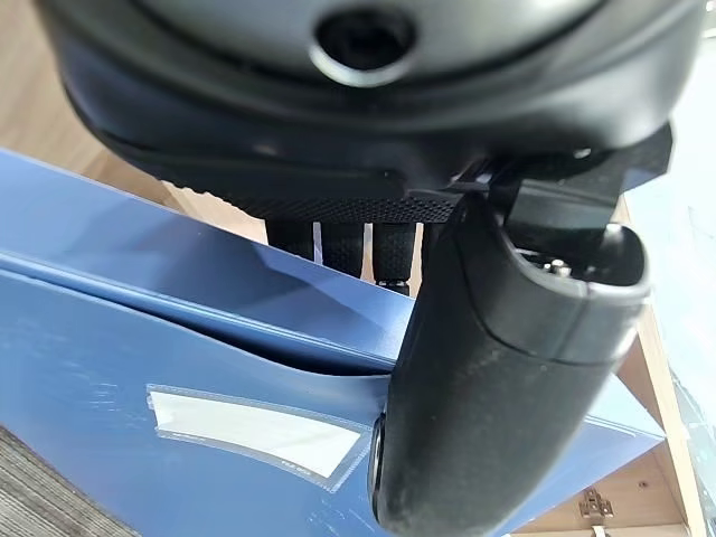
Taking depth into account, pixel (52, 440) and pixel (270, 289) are 9.3 cm apart.
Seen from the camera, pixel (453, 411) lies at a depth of 7.0 cm.
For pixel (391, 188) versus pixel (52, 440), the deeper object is pixel (52, 440).
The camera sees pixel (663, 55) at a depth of 4.4 cm.
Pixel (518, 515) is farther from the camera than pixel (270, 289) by 5.1 cm.
